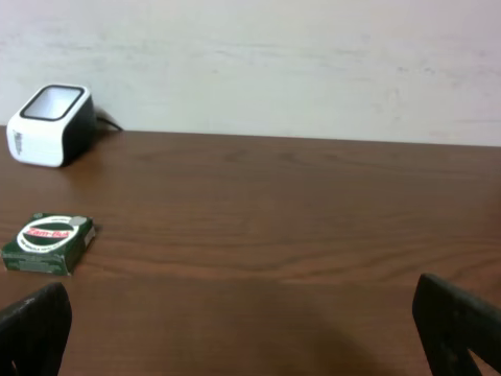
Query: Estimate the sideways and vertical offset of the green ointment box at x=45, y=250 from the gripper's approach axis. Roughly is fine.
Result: 176mm left, 112mm down
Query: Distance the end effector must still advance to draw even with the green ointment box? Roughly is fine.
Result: roughly 186mm
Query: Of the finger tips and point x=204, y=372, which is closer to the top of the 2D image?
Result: the finger tips
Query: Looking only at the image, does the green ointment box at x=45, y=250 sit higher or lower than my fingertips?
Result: higher
